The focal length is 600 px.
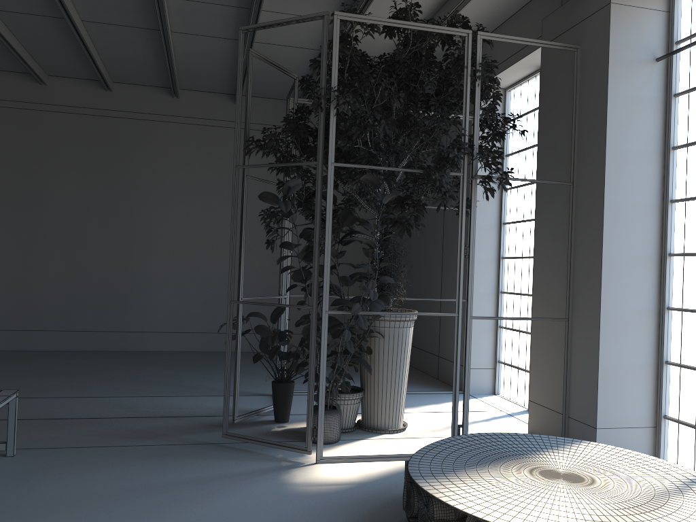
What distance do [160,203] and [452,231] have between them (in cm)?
485

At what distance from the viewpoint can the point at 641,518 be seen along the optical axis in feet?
9.11

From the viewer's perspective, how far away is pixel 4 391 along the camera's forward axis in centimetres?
439

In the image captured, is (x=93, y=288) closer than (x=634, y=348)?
No

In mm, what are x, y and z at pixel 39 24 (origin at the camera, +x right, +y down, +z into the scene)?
(-3799, -2911, 7428)

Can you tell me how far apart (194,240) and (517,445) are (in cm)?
728

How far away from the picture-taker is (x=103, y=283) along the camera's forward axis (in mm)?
9660

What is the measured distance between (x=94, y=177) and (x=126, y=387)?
4.13m

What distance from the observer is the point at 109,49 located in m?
8.19

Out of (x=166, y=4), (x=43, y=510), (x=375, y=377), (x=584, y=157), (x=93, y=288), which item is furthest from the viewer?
(x=93, y=288)

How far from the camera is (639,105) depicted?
4735 millimetres

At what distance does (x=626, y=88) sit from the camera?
4709mm

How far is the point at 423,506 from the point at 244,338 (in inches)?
290

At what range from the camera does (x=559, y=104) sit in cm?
532

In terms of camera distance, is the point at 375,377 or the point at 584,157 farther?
the point at 375,377

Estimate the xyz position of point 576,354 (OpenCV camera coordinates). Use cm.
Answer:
(186, 76, 492)

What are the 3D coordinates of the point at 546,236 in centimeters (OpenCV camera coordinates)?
(179, -22, 543)

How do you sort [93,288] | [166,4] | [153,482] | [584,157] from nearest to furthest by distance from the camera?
[153,482]
[584,157]
[166,4]
[93,288]

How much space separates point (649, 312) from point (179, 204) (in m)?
7.43

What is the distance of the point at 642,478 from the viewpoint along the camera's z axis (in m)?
3.32

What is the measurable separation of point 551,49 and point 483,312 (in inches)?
125

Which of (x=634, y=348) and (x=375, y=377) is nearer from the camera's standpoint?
(x=634, y=348)

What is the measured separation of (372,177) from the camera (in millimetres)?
4481
